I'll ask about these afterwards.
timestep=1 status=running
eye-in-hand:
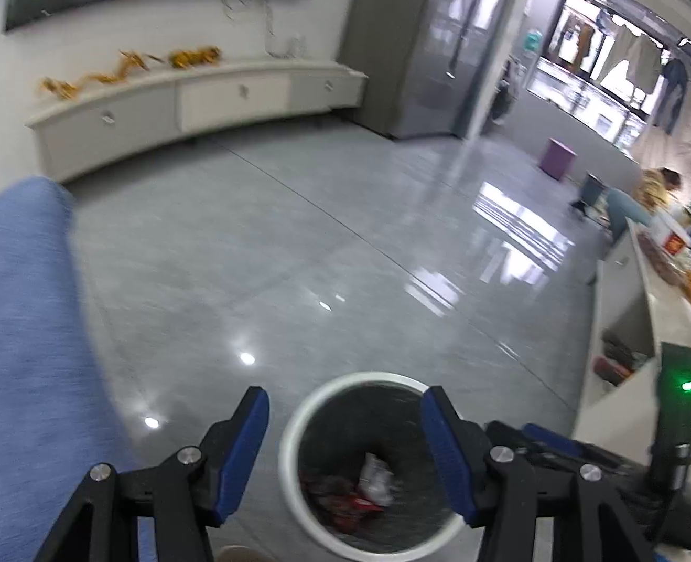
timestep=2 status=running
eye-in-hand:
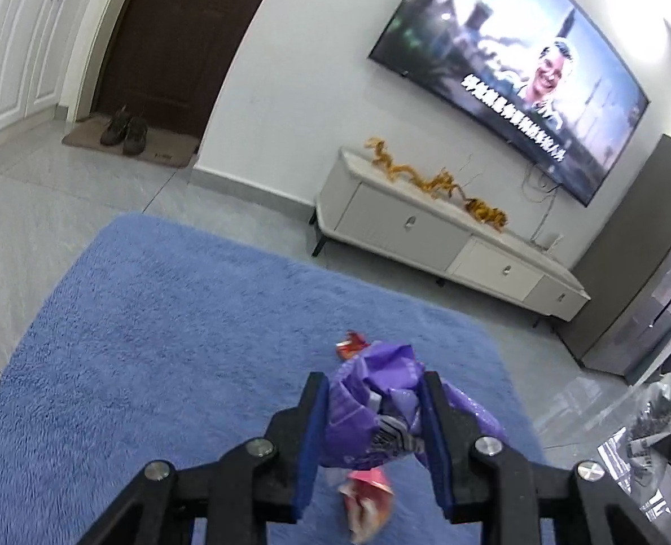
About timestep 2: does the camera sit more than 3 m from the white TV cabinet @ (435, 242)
No
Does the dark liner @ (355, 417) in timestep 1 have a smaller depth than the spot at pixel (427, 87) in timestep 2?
Yes
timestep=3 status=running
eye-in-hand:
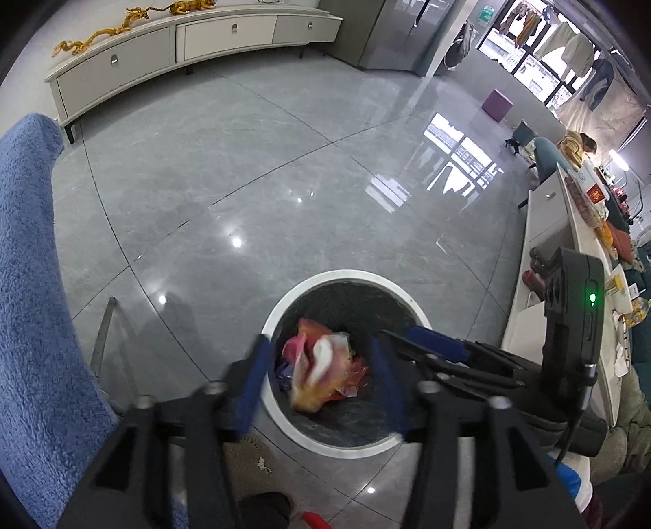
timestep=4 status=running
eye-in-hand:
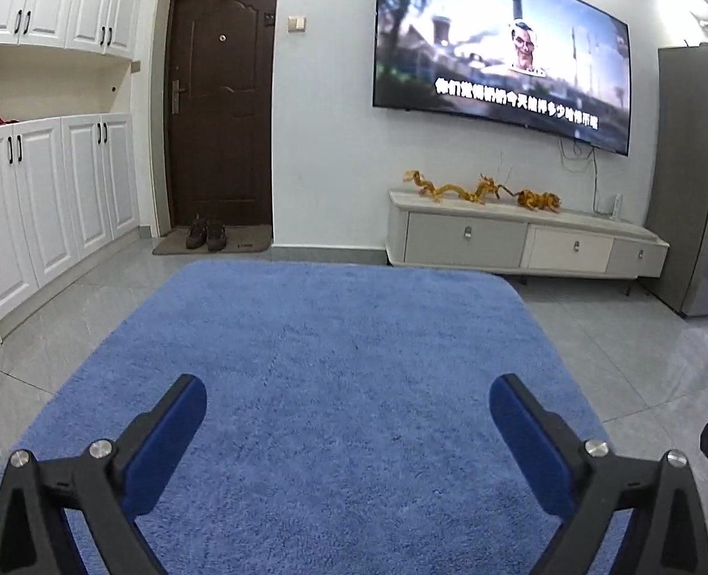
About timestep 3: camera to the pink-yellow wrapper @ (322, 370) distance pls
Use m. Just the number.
0.37
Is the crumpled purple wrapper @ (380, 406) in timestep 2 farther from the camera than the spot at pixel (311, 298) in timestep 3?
No
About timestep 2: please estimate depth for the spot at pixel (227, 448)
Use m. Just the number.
0.22
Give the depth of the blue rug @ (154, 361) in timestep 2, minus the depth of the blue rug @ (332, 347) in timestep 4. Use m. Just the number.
-0.13
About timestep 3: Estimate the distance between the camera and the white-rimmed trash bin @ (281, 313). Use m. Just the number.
0.29
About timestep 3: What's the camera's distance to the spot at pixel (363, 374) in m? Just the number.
0.46
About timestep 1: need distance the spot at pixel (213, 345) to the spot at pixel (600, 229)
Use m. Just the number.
3.03
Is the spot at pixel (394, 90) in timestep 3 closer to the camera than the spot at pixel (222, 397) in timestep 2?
No
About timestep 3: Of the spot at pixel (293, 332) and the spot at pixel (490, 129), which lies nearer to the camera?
spot at pixel (293, 332)
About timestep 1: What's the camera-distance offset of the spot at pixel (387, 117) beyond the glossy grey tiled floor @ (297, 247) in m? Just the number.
0.84
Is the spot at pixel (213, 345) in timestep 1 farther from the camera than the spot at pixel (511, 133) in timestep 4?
No
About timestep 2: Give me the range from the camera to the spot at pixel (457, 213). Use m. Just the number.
1.48
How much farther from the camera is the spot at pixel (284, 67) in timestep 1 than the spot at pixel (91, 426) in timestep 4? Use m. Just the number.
1.10
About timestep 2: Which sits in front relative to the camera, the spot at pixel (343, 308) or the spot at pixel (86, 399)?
spot at pixel (86, 399)
